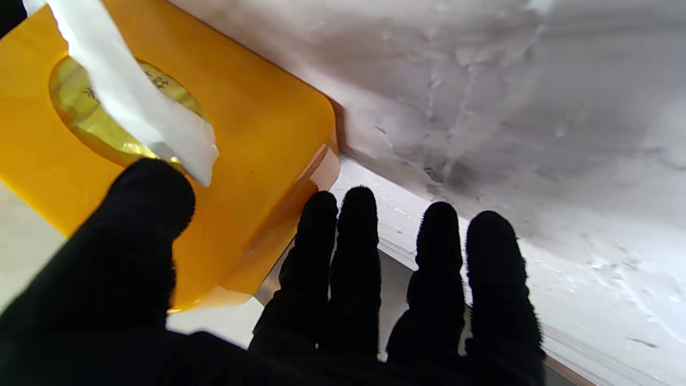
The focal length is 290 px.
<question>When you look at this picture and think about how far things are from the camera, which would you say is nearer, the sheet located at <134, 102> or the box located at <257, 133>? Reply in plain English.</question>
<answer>the sheet</answer>
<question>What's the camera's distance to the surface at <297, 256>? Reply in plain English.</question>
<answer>Roughly 11.8cm.</answer>
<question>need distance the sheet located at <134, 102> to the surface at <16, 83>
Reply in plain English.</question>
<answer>That's roughly 8.4cm.</answer>
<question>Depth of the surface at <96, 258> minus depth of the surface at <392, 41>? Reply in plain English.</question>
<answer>Estimated -2.6cm.</answer>
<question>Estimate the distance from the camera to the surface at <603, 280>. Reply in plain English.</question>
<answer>Estimated at 12.5cm.</answer>
